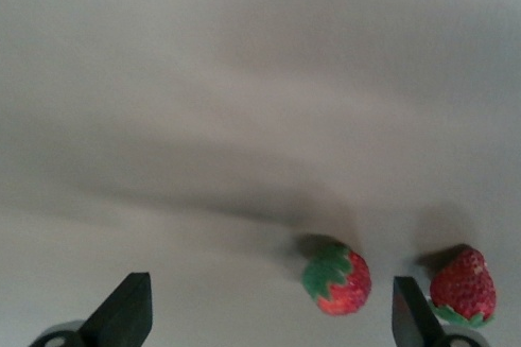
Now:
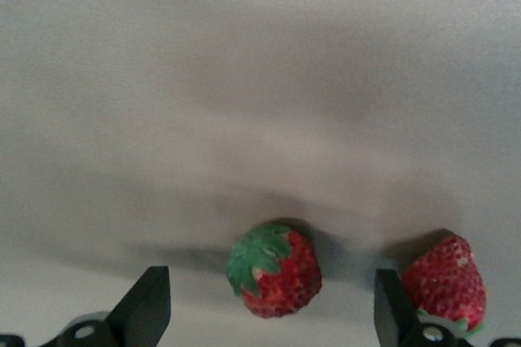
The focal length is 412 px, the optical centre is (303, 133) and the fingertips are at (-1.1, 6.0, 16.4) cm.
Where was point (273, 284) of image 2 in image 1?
[341, 293]
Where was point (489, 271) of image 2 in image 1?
[499, 273]
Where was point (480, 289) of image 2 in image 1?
[491, 290]
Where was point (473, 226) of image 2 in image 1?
[486, 241]
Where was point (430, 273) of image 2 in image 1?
[454, 279]
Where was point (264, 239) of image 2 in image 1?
[332, 259]
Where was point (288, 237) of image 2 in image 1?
[349, 257]
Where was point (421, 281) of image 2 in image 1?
[447, 285]
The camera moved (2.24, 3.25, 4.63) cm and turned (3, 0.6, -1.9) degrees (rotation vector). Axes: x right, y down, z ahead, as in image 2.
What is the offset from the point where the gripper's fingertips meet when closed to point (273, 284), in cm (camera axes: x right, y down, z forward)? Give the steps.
Same point in image 1: (341, 293)
Lens distortion: small
Without the rotation = (341, 293) rotated by (-3, -0.6, 1.9) degrees = (332, 319)
Disparity in x = 332 − 273 = 59 px
Pixels from centre = 332 − 303 = 29 px
Depth = (focal length × move right − pixels from centre × move ahead) ÷ disparity = (412 × 2.24 − 29 × 4.63) ÷ 59 = (922.88 − 134.27) ÷ 59 = 788.61 ÷ 59 = 13.4 cm
Right of the camera = (x − centre x) × depth ÷ focal length = (273 − 303) × 13.4 ÷ 412 = -1.0 cm
Down from the camera = (y − centre y) × depth ÷ focal length = (284 − 133) × 13.4 ÷ 412 = 4.9 cm
Offset = (right, down, depth) − fingertips = (-1.0, 4.9, 13.4) − (-1.1, 6.0, 16.4) = (0.1, -1.1, -3.0) cm
Would closing now pinch that exact spot? maybe
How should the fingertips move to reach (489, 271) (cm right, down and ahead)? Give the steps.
Same point in image 1: (499, 273)
Lens distortion: small
Without the rotation = (499, 273) rotated by (-3, -0.6, 1.9) degrees = (492, 303)
Disparity in y = 303 − 271 = 32 px
Pixels from centre = 303 − 133 = 170 px
Depth = (focal length × move down − pixels from centre × move ahead) ÷ disparity = (412 × 3.25 − 170 × 4.63) ÷ 32 = (1339 − 787.1) ÷ 32 = 551.9 ÷ 32 = 17.2 cm
Right of the camera = (x − centre x) × depth ÷ focal length = (489 − 303) × 17.2 ÷ 412 = 7.8 cm
Down from the camera = (y − centre y) × depth ÷ focal length = (271 − 133) × 17.2 ÷ 412 = 5.8 cm
Offset = (right, down, depth) − fingertips = (7.8, 5.8, 17.2) − (-1.1, 6.0, 16.4) = (8.9, -0.2, 0.8) cm
Would closing now pinch that exact spot? no
